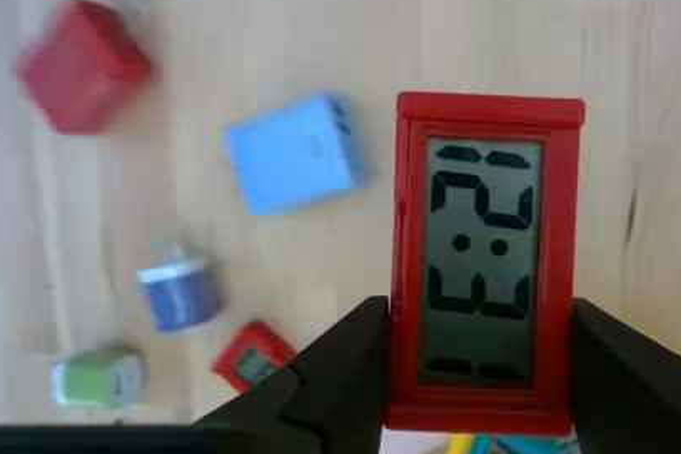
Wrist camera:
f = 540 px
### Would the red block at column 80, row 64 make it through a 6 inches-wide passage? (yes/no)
Yes.

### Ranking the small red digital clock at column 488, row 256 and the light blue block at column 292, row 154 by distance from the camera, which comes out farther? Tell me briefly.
It would be the light blue block.

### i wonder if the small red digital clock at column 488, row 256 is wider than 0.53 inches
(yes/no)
Yes.

